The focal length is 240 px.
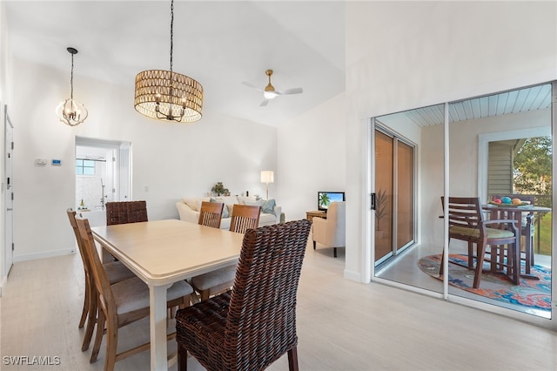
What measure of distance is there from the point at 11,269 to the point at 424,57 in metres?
5.62

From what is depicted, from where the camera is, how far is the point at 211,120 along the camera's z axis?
589 centimetres

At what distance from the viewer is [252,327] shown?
1078mm

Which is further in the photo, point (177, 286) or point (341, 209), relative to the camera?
point (341, 209)

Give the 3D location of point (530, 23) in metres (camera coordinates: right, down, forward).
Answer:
(1.99, -1.28, 1.93)

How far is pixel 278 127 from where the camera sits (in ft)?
24.1

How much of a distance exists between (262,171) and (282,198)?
103cm

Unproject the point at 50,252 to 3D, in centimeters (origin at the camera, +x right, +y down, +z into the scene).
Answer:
(-357, 106, 383)

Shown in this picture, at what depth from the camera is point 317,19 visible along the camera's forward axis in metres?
3.30

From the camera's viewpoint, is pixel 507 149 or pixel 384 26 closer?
pixel 507 149

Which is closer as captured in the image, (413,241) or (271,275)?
(271,275)

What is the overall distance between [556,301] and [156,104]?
3632 millimetres

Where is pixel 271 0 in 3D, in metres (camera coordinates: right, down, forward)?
(-0.08, -2.30, 3.04)

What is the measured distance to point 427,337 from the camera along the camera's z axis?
1830 millimetres

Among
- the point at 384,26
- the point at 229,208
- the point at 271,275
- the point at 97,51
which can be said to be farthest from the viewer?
the point at 229,208

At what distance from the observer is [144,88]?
202cm

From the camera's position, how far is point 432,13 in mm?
2383

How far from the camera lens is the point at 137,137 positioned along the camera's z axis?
4.72 metres

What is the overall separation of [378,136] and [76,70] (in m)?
4.76

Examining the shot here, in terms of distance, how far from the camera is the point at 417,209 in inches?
116

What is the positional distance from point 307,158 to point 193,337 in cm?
574

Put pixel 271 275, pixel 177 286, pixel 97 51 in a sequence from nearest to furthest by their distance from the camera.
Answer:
1. pixel 271 275
2. pixel 177 286
3. pixel 97 51

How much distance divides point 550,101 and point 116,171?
6462 millimetres
